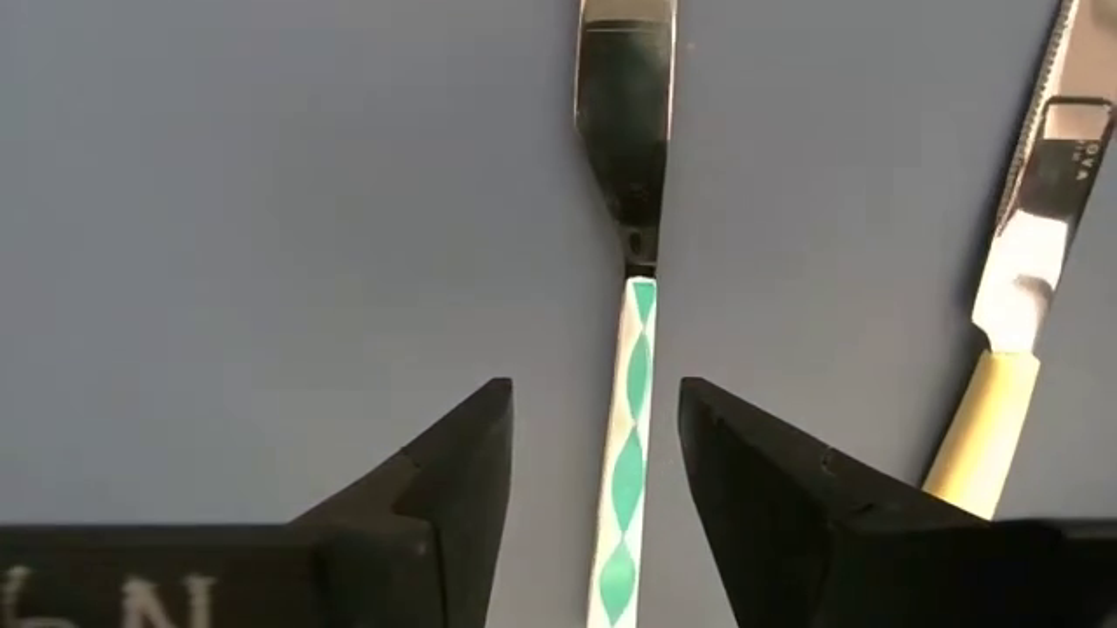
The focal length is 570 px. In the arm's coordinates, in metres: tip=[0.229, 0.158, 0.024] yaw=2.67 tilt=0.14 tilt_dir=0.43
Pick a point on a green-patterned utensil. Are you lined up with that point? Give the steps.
Green-patterned utensil: at (623, 443)
Going straight down, the gripper lands at: (610, 339)
Offset right in the image ≈ 0.005 m
Offset up in the image ≈ -0.028 m
Image right, in the arm's axes = (cos(yaw), sin(yaw)) = (cos(2.67), sin(2.67)) = (-0.891, 0.454)
Image up, in the arm's axes = (-sin(yaw), cos(yaw)) = (-0.454, -0.891)
Move = offset right × image right + offset up × image up = 0.005 × (-0.891, 0.454) + (-0.028) × (-0.454, -0.891) = (0.008, 0.027) m
New position = tip + move = (0.229, 0.158) + (0.008, 0.027) = (0.237, 0.185) m
Distance to move = √(0.008² + 0.027²) = 0.028 m
Lined up (within 0.02 m)? 0.028 ≥ 0.02, so no
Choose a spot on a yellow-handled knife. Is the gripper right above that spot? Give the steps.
Yellow-handled knife: at (1004, 377)
Going straight down, the gripper lands at: (610, 339)
Offset right in the image ≈ 0.090 m
Offset up in the image ≈ -0.006 m
Image right, in the arm's axes = (cos(yaw), sin(yaw)) = (cos(2.67), sin(2.67)) = (-0.891, 0.454)
Image up, in the arm's axes = (-sin(yaw), cos(yaw)) = (-0.454, -0.891)
Move = offset right × image right + offset up × image up = 0.090 × (-0.891, 0.454) + (-0.006) × (-0.454, -0.891) = (-0.077, 0.046) m
New position = tip + move = (0.229, 0.158) + (-0.077, 0.046) = (0.152, 0.204) m
Distance to move = √((-0.077)² + 0.046²) = 0.090 m
Lined up (within 0.02 m)? 0.090 ≥ 0.02, so no
